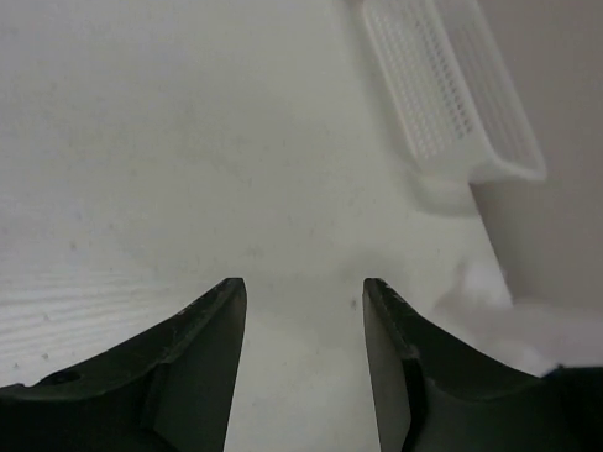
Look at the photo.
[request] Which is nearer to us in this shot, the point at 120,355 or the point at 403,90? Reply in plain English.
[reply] In this photo, of the point at 120,355 and the point at 403,90, the one closer to the camera is the point at 120,355.
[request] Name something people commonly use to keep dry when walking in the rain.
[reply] an umbrella
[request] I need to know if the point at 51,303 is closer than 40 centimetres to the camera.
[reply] Yes.
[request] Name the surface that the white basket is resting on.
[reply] a pale tabletop
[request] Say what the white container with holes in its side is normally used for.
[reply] It is normally used for holding or storing small items.
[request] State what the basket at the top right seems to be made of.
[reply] It seems to be made of white plastic.
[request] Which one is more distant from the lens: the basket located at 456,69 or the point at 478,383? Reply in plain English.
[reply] Ranking the basket located at 456,69 and the point at 478,383 by depth, the farther comes out as the basket located at 456,69.
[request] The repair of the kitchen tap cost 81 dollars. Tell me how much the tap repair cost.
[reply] The tap repair cost 81 dollars.
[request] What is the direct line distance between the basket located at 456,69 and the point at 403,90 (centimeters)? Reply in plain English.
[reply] As the crow flies, the basket located at 456,69 to the point at 403,90 is 8.9 centimetres.
